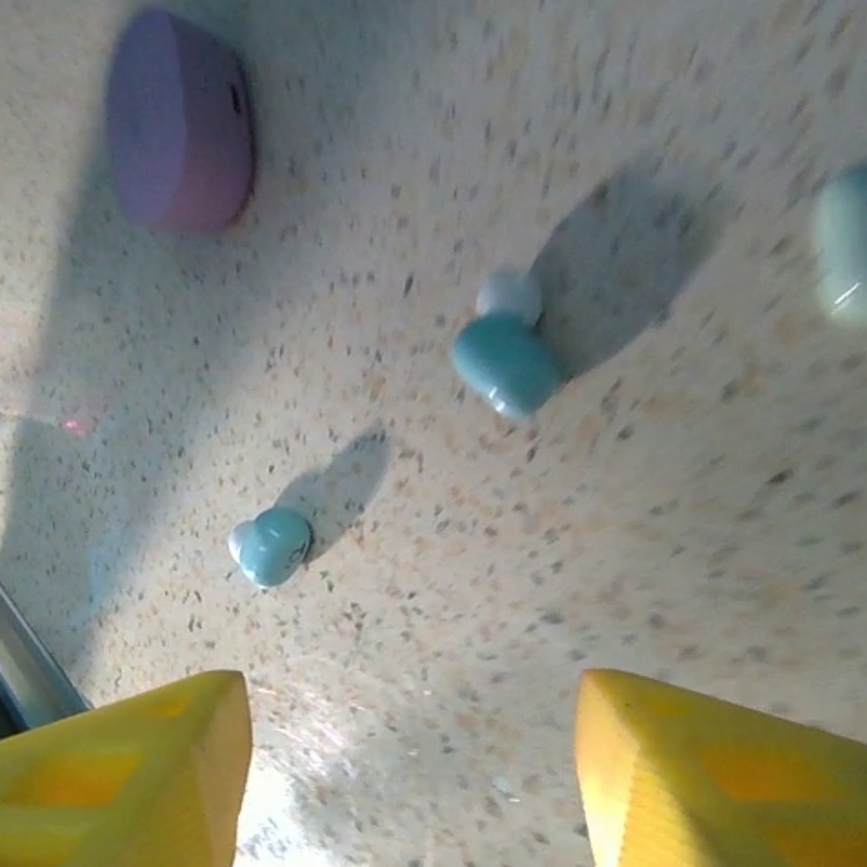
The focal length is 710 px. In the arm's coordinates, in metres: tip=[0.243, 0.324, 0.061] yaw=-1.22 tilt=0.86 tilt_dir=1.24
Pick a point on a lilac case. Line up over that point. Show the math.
Lilac case: at (180, 119)
Where the gripper would land: (593, 639)
Gap right in the picture ≈ -0.093 m
Gap up in the picture ≈ 0.120 m
Picture right, in the arm's axes = (cos(yaw), sin(yaw)) = (cos(-1.22), sin(-1.22)) = (0.344, -0.939)
Picture up, in the arm's axes = (-sin(yaw), cos(yaw)) = (0.939, 0.344)
Move = gap right · picture right + gap up · picture up = -0.093 · (0.344, -0.939) + 0.120 · (0.939, 0.344) = (0.081, 0.129) m
Target = tip + move = (0.243, 0.324) + (0.081, 0.129) = (0.324, 0.453) m
Length of the move = √(0.081² + 0.129²) = 0.152 m
Lined up to begin with (within 0.02 m)? 0.152 ≥ 0.02, so no
